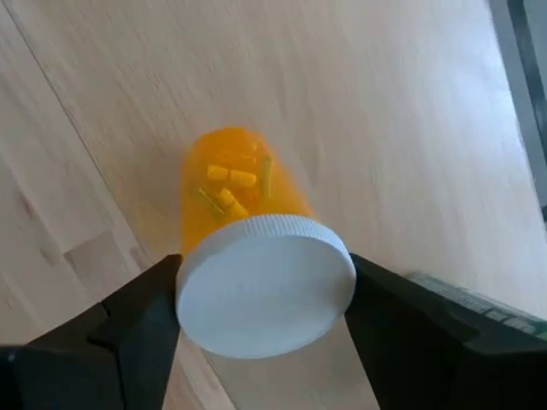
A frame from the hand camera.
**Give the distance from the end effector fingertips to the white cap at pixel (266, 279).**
about 0.9 in

